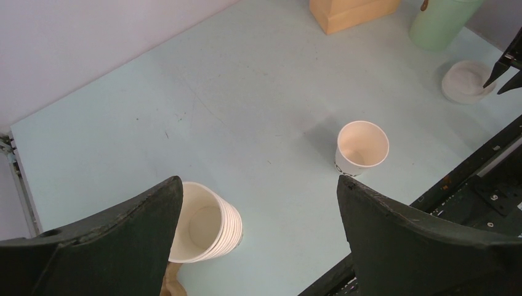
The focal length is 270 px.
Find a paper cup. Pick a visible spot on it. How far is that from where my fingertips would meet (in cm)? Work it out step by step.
Where the fingertips would meet: at (259, 180), depth ≈ 14.9 cm
Paper cup: at (363, 144), depth ≈ 52.7 cm
Ahead = object depth - fingertip depth = 52.7 - 14.9 = 37.8 cm
Right of the fingertips ≈ 20.3 cm
Down from the fingertips ≈ -2.7 cm
Total distance = sqrt(ahead^2 + right^2 + down^2) = sqrt(37.8^2 + 20.3^2 + (-2.7)^2) = 43.0 cm
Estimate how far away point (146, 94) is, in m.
0.67
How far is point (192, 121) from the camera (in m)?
0.63
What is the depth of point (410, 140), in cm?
57.0
